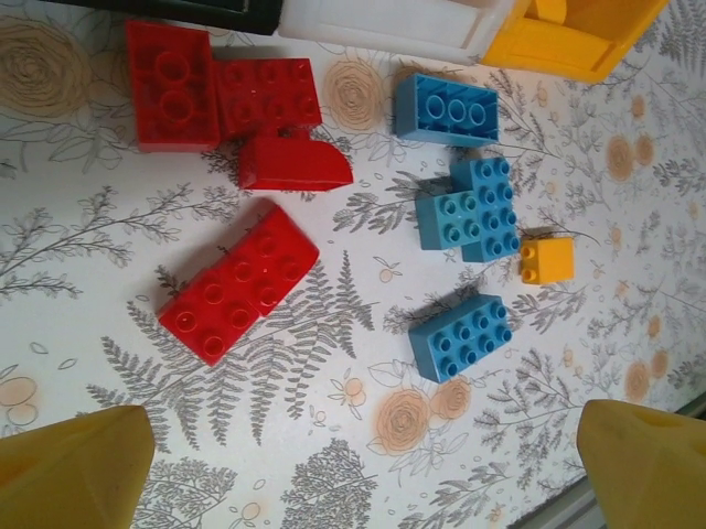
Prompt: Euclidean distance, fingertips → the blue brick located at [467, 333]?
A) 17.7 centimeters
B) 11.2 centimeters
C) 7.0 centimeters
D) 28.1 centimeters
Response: A) 17.7 centimeters

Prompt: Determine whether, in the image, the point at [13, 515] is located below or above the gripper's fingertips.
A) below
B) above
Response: A) below

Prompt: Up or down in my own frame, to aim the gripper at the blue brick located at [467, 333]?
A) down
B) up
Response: A) down

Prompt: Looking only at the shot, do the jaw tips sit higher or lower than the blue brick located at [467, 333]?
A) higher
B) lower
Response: B) lower

